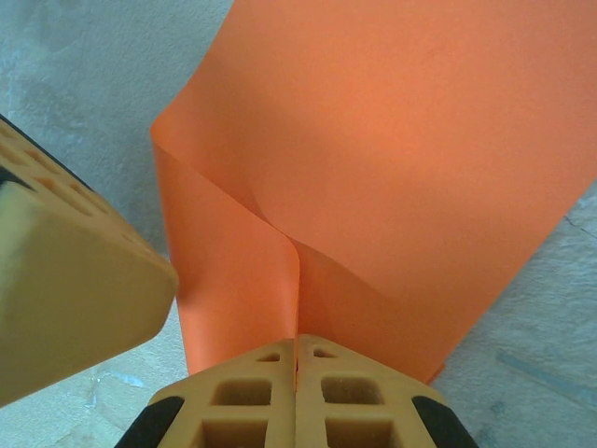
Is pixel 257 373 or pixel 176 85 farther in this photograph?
pixel 176 85

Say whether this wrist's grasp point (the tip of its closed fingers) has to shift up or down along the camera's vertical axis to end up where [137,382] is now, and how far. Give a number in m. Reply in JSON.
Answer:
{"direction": "down", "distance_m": 0.018}

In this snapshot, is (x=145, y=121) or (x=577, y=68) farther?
(x=145, y=121)

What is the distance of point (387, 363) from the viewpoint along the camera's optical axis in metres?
0.086

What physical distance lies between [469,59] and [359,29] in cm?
2.7

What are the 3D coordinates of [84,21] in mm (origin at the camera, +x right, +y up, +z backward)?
(-74, 71, -128)

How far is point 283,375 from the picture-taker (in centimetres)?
7.1

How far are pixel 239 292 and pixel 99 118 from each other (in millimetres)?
79

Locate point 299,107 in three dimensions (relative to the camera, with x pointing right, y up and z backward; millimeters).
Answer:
(1, 29, -95)

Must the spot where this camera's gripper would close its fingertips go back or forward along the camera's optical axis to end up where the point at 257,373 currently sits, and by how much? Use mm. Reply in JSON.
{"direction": "back", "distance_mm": 22}

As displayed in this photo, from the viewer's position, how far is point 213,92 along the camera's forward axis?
10.6 cm

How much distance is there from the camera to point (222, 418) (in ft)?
0.192

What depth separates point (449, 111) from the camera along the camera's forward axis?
8.0cm

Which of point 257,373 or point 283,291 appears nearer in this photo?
point 257,373

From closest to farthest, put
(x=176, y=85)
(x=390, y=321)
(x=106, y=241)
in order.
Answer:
(x=106, y=241)
(x=390, y=321)
(x=176, y=85)

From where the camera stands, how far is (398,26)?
84mm

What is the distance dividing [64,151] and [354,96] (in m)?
0.107

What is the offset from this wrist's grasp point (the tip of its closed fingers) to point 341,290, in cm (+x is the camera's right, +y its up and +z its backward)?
(1.0, 1.7, 0.4)

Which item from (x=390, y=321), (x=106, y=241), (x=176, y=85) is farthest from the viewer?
(x=176, y=85)

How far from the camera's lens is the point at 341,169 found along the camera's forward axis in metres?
0.090

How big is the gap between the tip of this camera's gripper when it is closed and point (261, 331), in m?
0.012

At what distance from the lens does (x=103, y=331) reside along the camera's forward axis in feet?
0.217

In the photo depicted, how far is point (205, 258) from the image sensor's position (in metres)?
0.105

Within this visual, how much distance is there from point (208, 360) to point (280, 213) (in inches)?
1.86

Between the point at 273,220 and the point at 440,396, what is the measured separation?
0.055m

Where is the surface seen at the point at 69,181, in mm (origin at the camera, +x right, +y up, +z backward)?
(-53, 9, -85)

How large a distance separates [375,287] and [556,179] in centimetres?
4.3
